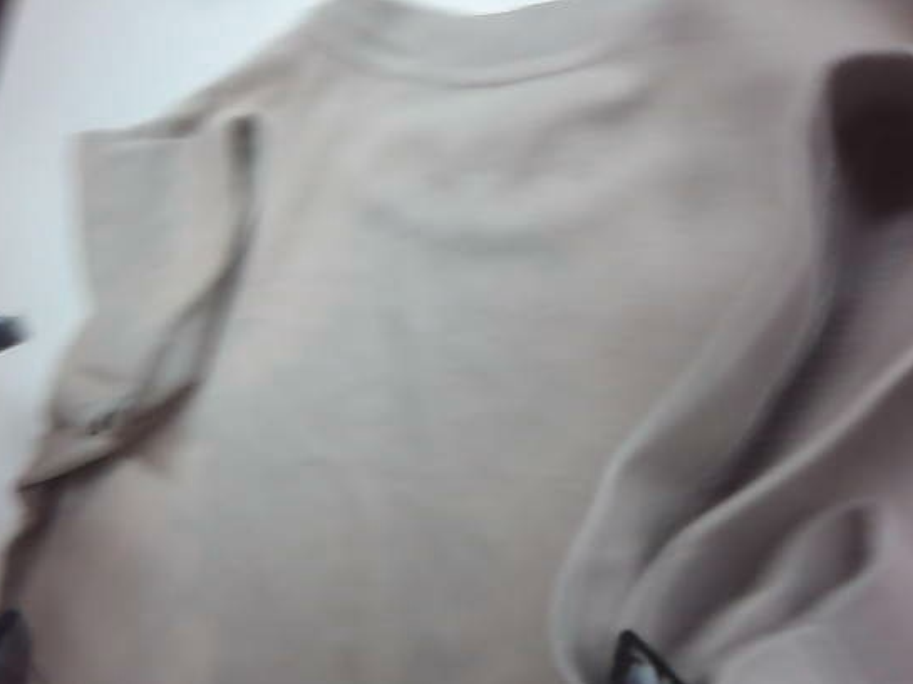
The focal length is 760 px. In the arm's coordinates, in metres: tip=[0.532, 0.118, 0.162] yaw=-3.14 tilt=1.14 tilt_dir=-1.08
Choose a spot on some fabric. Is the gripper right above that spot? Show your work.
Fabric: pixel (444, 279)
Where the gripper would land: (711, 655)
Offset right in the picture: about -0.072 m
Offset up in the picture: about 0.113 m
Picture right, in the arm's axes = (cos(yaw), sin(yaw)) = (cos(-3.14), sin(-3.14)) = (-1.000, -0.002)
Picture up, in the arm's axes = (-sin(yaw), cos(yaw)) = (0.002, -1.000)
Move = offset right * picture right + offset up * picture up = -0.072 * (-1.000, -0.002) + 0.113 * (0.002, -1.000) = (0.072, -0.113) m
New position = tip + move = (0.532, 0.118) + (0.072, -0.113) = (0.604, 0.005) m
Distance to move = sqrt(0.072^2 + (-0.113)^2) = 0.134 m
Lined up (within 0.02 m)? 0.134 >= 0.02, so no
